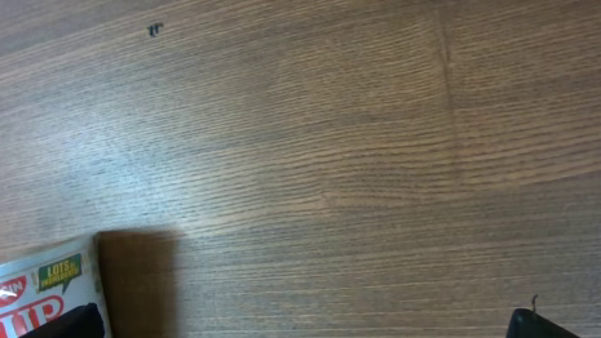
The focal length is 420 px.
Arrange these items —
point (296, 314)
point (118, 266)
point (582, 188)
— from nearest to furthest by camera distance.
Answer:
point (582, 188), point (296, 314), point (118, 266)

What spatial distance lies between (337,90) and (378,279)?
0.109 metres

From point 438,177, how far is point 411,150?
21 mm

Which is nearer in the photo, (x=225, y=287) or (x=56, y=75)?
(x=225, y=287)

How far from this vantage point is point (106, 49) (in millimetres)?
282

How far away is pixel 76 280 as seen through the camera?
0.229 m

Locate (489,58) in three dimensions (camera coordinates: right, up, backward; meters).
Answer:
(0.100, 0.058, -0.221)

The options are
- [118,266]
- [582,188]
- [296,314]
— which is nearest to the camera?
[582,188]

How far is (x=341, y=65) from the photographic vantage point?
241mm

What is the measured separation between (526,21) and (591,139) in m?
0.069

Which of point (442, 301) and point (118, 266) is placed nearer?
point (442, 301)

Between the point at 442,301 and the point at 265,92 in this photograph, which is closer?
the point at 442,301

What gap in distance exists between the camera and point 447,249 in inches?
8.76

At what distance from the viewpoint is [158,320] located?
0.265m

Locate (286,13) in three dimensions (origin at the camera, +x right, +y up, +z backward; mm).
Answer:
(-8, 93, -250)

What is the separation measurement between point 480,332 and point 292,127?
151mm

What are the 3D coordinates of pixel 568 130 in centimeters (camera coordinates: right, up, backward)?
(13.6, 1.9, -21.0)

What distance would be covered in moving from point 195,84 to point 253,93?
0.130ft

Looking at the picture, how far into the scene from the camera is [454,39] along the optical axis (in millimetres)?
226

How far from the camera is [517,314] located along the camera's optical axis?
0.297 feet

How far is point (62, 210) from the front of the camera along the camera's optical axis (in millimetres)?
286

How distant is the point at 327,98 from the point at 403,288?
0.114 m

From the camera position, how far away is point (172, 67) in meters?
0.269
